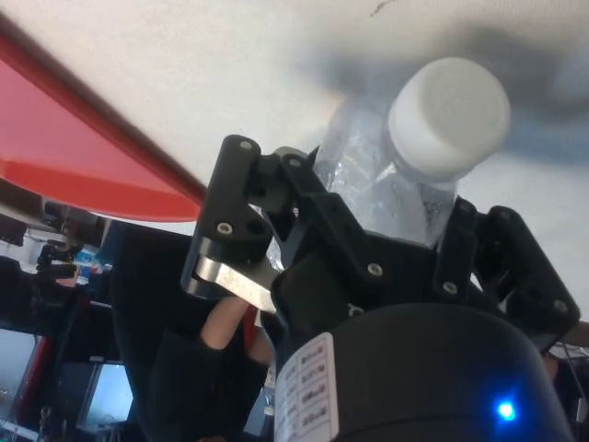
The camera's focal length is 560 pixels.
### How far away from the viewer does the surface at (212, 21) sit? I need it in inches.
~8.4 inches

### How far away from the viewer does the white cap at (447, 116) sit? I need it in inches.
~6.2 inches

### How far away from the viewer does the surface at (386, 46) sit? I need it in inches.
~7.8 inches

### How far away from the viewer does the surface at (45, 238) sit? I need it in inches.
~88.7 inches

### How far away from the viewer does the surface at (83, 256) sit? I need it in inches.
~93.4 inches

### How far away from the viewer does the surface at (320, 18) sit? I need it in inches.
~7.6 inches

